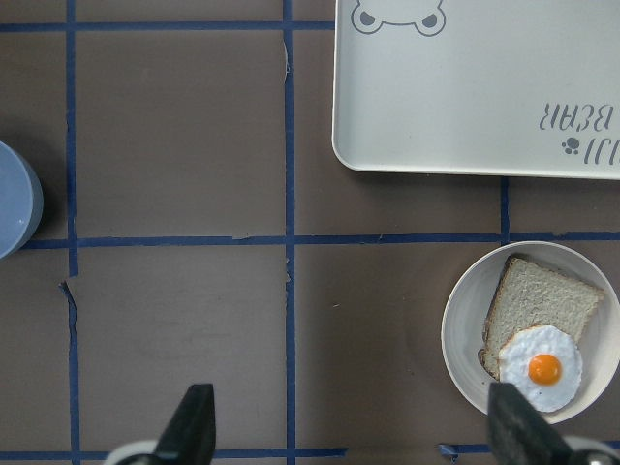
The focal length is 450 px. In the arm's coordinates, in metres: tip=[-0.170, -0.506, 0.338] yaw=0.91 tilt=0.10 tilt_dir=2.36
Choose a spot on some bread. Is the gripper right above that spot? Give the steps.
Bread: at (533, 295)
Going straight down, the gripper lands at: (320, 284)
Offset right in the image ≈ 0.228 m
Offset up in the image ≈ -0.013 m
Image right, in the arm's axes = (cos(yaw), sin(yaw)) = (cos(0.91), sin(0.91)) = (0.614, 0.790)
Image up, in the arm's axes = (-sin(yaw), cos(yaw)) = (-0.790, 0.614)
Move = offset right · image right + offset up · image up = 0.228 · (0.614, 0.790) + (-0.013) · (-0.790, 0.614) = (0.150, 0.172) m
New position = tip + move = (-0.170, -0.506) + (0.150, 0.172) = (-0.020, -0.334) m
Length of the move = √(0.150² + 0.172²) = 0.228 m
Lined up (within 0.02 m)? 0.228 ≥ 0.02, so no
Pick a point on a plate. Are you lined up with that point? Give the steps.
Plate: at (470, 299)
Going straight down, the gripper lands at: (320, 284)
Offset right in the image ≈ 0.165 m
Offset up in the image ≈ -0.019 m
Image right, in the arm's axes = (cos(yaw), sin(yaw)) = (cos(0.91), sin(0.91)) = (0.614, 0.790)
Image up, in the arm's axes = (-sin(yaw), cos(yaw)) = (-0.790, 0.614)
Move = offset right · image right + offset up · image up = 0.165 · (0.614, 0.790) + (-0.019) · (-0.790, 0.614) = (0.116, 0.119) m
New position = tip + move = (-0.170, -0.506) + (0.116, 0.119) = (-0.054, -0.387) m
Length of the move = √(0.116² + 0.119²) = 0.166 m
Lined up (within 0.02 m)? 0.166 ≥ 0.02, so no
